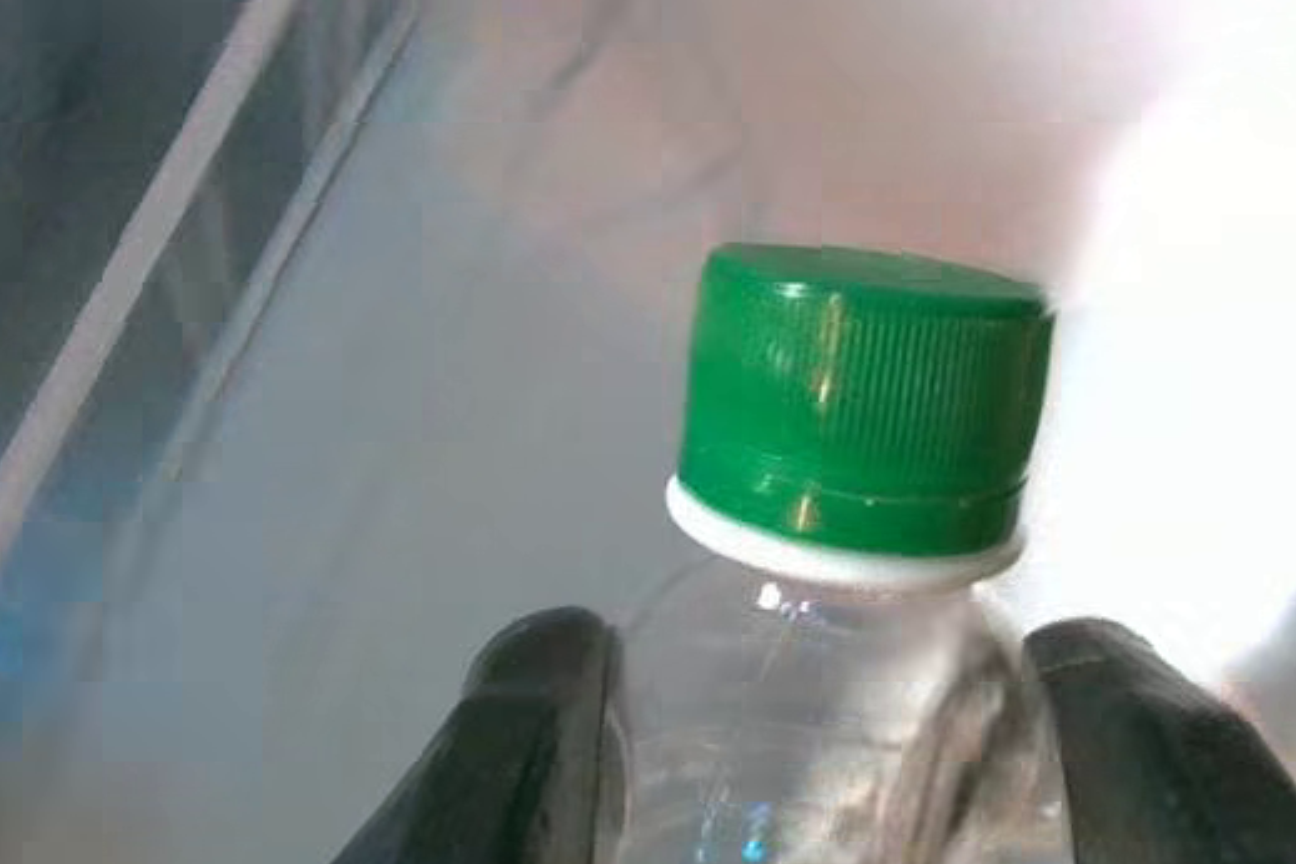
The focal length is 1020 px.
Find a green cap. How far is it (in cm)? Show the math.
Pixel: (867, 388)
Edges: (689, 372), (1034, 427)
Apparent span = sqrt((1034 - 689)^2 + (427 - 372)^2) = 349 px
True span ≈ 2.6 cm
Distance = focal length * true span / apparent span = 1020 * 2.6 / 349 = 7.6 cm
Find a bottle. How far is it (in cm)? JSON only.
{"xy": [827, 468], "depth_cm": 7.2}
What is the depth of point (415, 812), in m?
0.067
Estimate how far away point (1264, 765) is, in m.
0.070
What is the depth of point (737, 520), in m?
0.077
